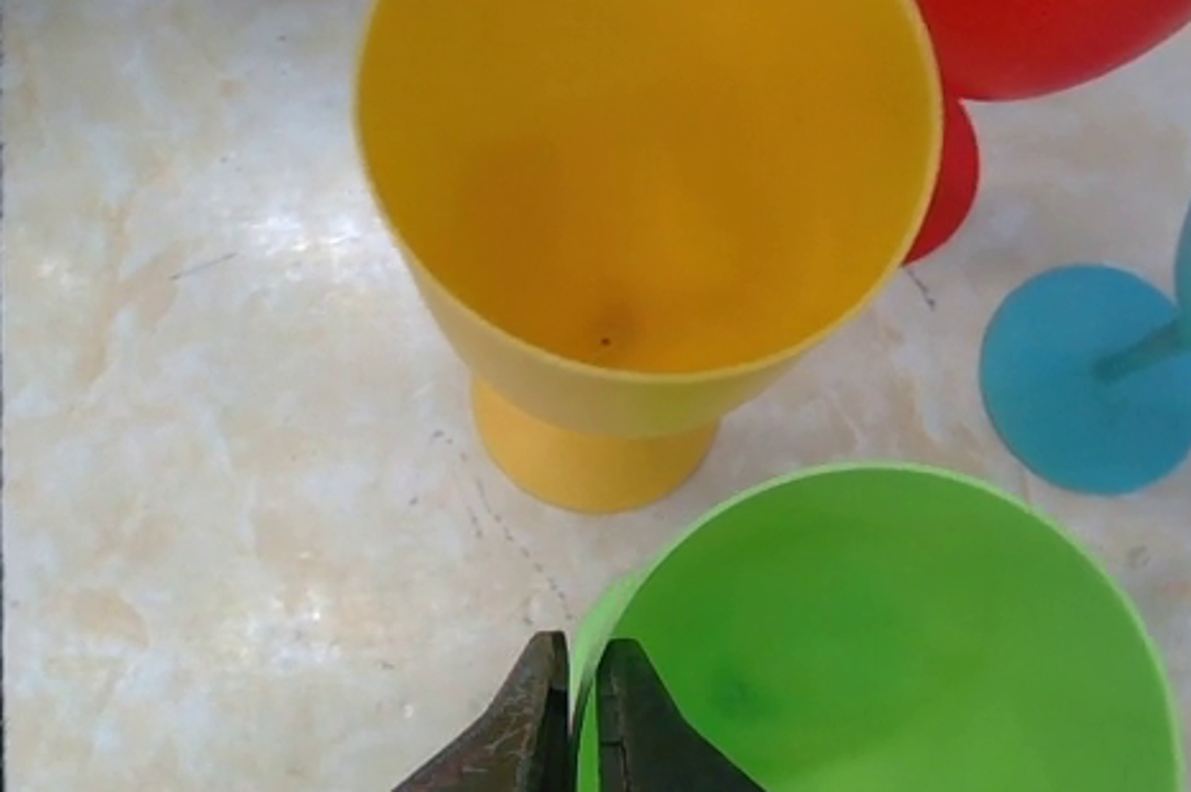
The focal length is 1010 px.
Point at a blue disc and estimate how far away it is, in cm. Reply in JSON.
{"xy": [1095, 435], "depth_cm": 30.8}
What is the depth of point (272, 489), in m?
0.29
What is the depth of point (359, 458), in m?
0.29
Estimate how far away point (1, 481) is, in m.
0.29
